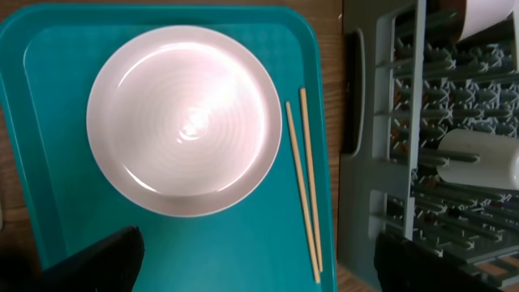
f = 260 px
What's the minimum gripper opening that fits around the white plate? -> approx. 7.2in
Which is further into the scene, the teal tray or the dish rack near column 431, row 88? -> the dish rack
